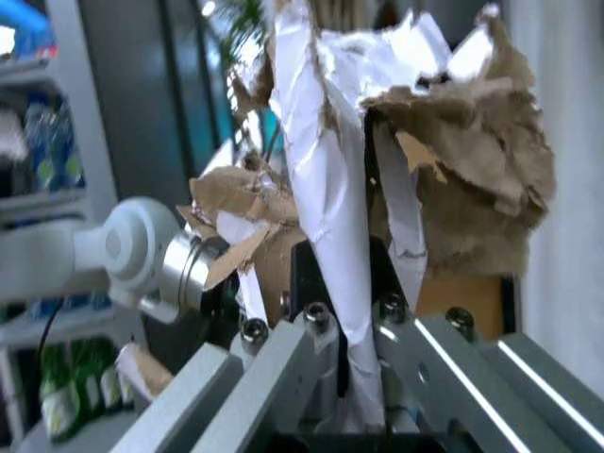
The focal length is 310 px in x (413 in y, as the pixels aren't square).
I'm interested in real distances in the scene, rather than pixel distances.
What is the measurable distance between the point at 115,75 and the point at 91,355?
62.0 cm

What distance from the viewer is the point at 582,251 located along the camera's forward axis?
0.44 meters

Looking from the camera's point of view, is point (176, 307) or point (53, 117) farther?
point (53, 117)

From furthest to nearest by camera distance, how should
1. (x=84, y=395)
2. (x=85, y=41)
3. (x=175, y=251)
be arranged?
(x=84, y=395)
(x=85, y=41)
(x=175, y=251)

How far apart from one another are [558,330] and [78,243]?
696mm

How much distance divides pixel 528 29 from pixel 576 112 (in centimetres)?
15.2

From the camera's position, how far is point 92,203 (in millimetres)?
709

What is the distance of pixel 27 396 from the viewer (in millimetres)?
1014

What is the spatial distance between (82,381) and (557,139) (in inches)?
47.57

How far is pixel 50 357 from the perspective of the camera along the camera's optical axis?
86.7cm

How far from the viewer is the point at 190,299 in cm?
39.1

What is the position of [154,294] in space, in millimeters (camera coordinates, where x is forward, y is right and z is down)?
(400, -191, 64)

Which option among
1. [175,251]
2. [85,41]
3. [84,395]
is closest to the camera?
[175,251]

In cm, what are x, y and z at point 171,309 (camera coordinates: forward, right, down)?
(40.4, -17.0, 7.9)

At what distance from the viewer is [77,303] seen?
2.668 ft

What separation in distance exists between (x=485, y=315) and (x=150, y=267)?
656mm

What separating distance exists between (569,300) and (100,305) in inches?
38.42

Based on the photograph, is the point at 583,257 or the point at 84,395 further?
the point at 84,395

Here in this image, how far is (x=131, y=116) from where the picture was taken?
799 mm

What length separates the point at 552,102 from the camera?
442 mm

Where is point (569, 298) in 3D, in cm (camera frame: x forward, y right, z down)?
(45.6, 40.6, 7.8)

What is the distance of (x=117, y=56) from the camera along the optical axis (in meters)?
0.76

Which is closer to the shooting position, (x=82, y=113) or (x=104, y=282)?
(x=104, y=282)
